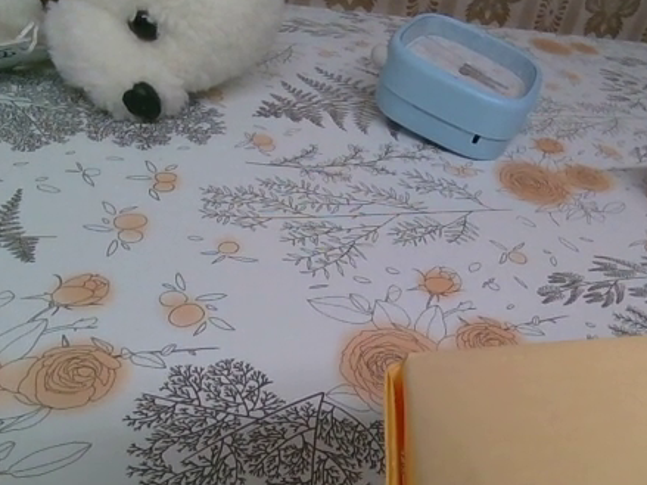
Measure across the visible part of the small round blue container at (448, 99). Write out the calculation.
Physical span ≈ 8.5 cm
Opposite edges: (388, 51), (525, 120)
Span in pixels = √((525 - 388)² + (120 - 51)²) = 153 px
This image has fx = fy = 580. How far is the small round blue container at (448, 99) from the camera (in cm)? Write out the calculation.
Distance from the camera = focal length · physical span / span in pixels = 580 · 8.5 / 153 = 32.2 cm
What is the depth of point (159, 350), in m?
0.196
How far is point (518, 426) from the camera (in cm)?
6.7
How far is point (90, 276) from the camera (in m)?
0.214
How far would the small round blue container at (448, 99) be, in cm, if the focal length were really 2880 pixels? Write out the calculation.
Distance from the camera = focal length · physical span / span in pixels = 2880 · 8.5 / 153 = 160.0 cm
